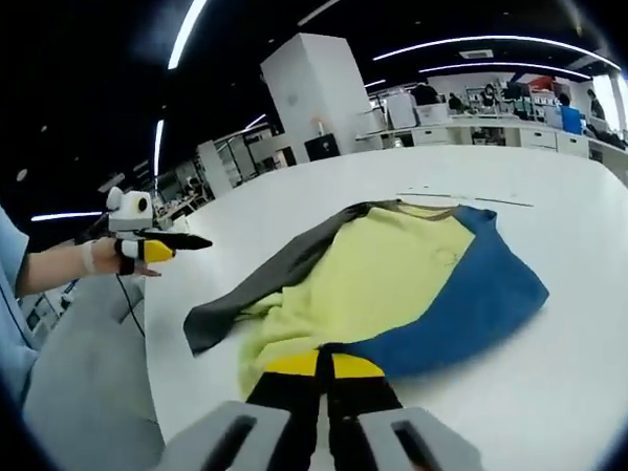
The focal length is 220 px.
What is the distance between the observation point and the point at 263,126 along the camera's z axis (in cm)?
562.0

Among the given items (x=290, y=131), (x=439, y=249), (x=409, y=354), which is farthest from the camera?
(x=290, y=131)

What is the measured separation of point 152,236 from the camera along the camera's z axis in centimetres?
29.1

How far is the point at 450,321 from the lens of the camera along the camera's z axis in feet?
0.450

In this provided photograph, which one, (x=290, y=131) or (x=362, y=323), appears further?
(x=290, y=131)

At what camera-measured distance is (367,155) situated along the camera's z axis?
1025 millimetres

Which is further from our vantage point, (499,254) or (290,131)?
(290,131)

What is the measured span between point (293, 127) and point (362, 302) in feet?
10.750

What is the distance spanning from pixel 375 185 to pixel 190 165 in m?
6.266

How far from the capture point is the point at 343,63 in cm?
246.9

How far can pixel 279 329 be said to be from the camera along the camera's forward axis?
0.192m

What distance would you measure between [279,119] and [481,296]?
365.6 centimetres

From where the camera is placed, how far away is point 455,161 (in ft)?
1.856

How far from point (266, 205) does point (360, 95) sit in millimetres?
2862

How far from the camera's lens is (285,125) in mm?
3091

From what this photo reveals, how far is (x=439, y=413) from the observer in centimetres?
9.5

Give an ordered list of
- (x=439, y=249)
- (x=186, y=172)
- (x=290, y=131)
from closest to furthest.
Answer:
(x=439, y=249), (x=290, y=131), (x=186, y=172)

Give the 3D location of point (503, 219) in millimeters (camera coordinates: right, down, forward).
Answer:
(286, -29, 244)

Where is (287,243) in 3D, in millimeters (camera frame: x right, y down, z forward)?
(-45, 14, 379)

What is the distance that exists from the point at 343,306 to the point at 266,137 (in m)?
6.379

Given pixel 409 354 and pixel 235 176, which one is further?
pixel 235 176

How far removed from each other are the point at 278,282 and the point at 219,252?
11.94 inches

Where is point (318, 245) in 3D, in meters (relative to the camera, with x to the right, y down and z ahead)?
(0.006, 0.016, 0.332)
